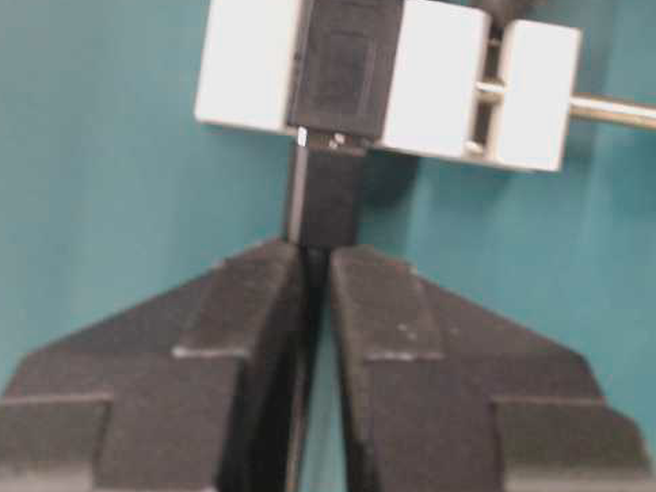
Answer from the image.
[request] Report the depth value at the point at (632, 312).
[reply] 16.1 cm
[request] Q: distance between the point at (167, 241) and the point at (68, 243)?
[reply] 1.7 cm
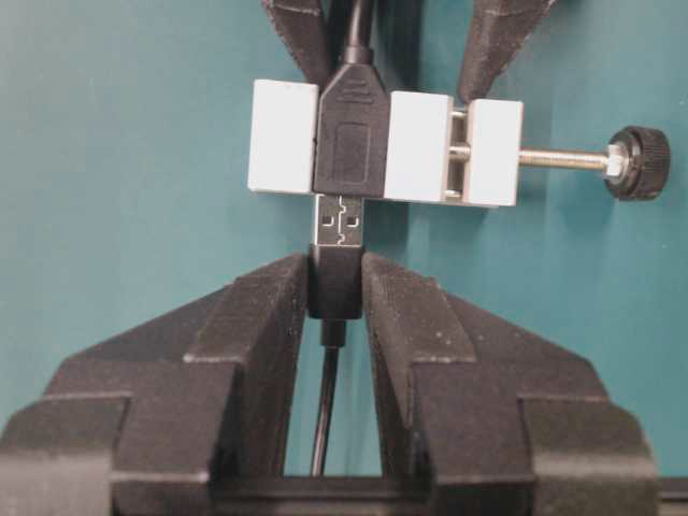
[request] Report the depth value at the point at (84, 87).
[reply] 16.9 cm
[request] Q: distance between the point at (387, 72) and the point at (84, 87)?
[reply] 7.3 cm
